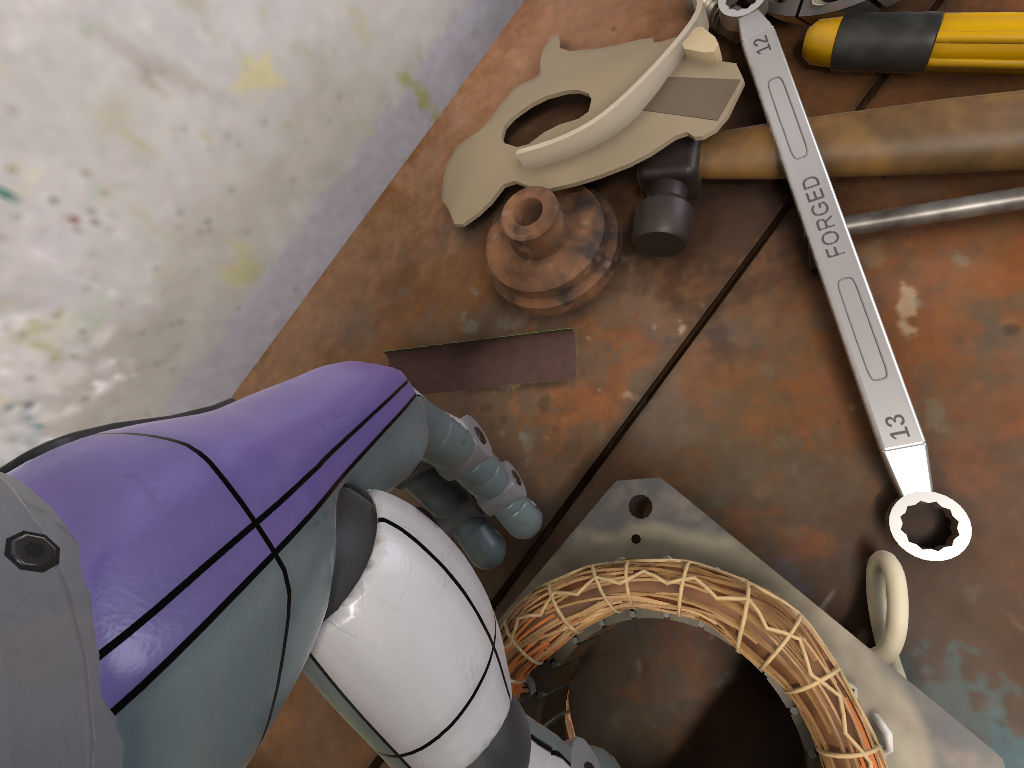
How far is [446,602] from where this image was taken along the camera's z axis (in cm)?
8.8

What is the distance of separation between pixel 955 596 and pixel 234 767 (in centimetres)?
19.7

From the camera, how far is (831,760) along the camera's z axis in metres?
0.120

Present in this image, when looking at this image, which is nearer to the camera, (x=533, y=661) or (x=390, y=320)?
(x=533, y=661)

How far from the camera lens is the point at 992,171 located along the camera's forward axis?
200 mm

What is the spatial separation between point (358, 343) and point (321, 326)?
2.9 cm

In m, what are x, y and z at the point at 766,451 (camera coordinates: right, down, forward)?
(0.090, 0.024, 0.202)

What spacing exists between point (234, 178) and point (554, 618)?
0.269 m

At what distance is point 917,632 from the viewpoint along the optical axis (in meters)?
0.172

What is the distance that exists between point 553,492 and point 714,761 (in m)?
0.102

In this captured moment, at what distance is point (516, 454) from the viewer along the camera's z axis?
0.239 metres

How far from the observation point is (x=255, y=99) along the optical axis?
280 mm

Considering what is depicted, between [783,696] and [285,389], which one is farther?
[783,696]

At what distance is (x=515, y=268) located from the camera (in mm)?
243

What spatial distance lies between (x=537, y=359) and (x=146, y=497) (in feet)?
0.641

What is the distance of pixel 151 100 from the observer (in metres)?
0.249

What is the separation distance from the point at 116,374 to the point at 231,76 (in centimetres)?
16.4

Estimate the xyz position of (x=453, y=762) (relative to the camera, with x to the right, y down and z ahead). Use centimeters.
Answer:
(-0.9, 6.0, 9.0)

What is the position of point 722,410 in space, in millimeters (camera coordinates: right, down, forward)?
(78, 10, 212)

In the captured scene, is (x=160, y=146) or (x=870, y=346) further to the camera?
(x=160, y=146)

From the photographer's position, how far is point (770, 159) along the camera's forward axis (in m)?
0.215

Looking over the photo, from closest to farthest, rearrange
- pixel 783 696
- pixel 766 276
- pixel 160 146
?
pixel 783 696, pixel 766 276, pixel 160 146

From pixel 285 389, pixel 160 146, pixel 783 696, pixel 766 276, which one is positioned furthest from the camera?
pixel 160 146
